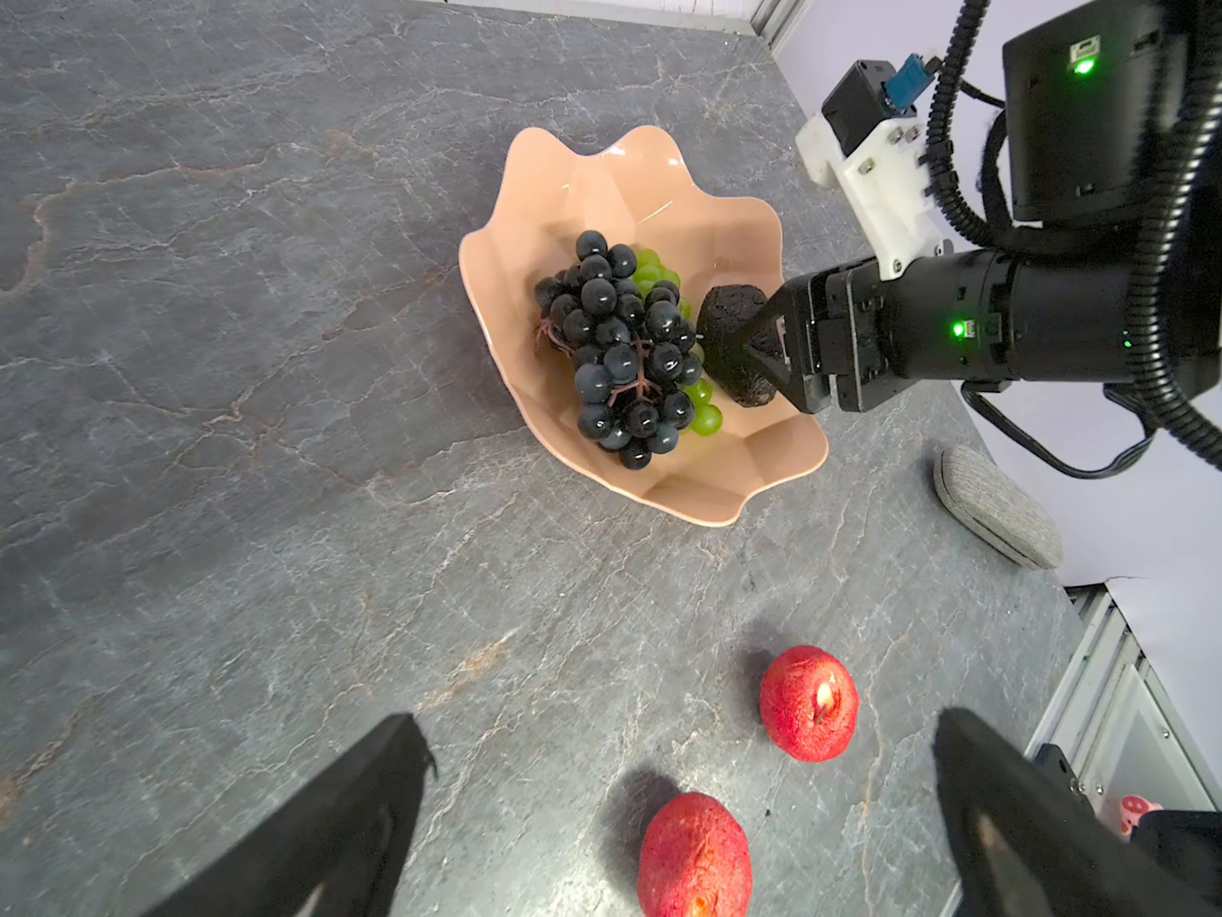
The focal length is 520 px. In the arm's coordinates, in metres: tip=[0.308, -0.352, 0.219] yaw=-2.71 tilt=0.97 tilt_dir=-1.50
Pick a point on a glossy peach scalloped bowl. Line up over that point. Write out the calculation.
Glossy peach scalloped bowl: at (625, 192)
Spot straight below the gripper: (475, 717)
Offset right in the image ≈ 0.051 m
Offset up in the image ≈ 0.306 m
Image right, in the arm's axes = (cos(yaw), sin(yaw)) = (cos(-2.71), sin(-2.71)) = (-0.908, -0.418)
Image up, in the arm's axes = (-sin(yaw), cos(yaw)) = (0.418, -0.908)
Move = offset right · image right + offset up · image up = 0.051 · (-0.908, -0.418) + 0.306 · (0.418, -0.908) = (0.082, -0.299) m
New position = tip + move = (0.308, -0.352) + (0.082, -0.299) = (0.390, -0.651) m
Distance to move = √(0.082² + (-0.299)²) = 0.310 m
Lined up to begin with (within 0.02 m)? 0.310 ≥ 0.02, so no
